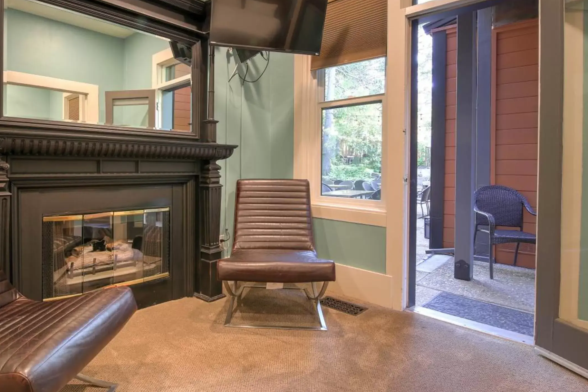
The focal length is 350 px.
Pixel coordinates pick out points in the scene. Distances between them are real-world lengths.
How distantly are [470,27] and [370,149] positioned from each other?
6.39ft

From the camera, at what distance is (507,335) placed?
241 centimetres

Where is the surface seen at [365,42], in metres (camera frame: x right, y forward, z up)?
(0.55, 2.76, 1.22)

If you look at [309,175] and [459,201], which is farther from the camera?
[459,201]

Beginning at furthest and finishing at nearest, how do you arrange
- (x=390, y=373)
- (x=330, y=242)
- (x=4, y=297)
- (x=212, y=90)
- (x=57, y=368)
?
(x=330, y=242), (x=212, y=90), (x=390, y=373), (x=4, y=297), (x=57, y=368)

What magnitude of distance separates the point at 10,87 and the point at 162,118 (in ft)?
3.07

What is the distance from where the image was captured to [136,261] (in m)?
2.38

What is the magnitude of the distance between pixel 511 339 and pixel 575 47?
1.70m

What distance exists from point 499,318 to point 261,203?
1897 mm

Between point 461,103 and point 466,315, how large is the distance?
216 cm

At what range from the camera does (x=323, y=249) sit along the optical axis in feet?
10.1

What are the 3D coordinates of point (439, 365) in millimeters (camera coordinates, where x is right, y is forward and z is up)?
(725, 1964, -865)

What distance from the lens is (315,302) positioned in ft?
8.19

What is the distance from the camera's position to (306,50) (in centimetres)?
262

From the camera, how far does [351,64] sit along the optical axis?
2.94 m

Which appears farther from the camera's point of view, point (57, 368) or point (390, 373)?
point (390, 373)

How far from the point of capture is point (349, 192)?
3.09 m

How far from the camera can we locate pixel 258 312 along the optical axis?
8.14 ft

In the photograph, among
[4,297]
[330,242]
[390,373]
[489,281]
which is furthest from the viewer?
[489,281]

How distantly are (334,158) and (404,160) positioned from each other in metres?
0.66

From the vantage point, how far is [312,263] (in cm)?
223

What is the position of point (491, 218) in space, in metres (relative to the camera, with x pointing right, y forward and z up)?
(1.85, 3.64, -0.20)

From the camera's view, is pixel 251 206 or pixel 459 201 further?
pixel 459 201
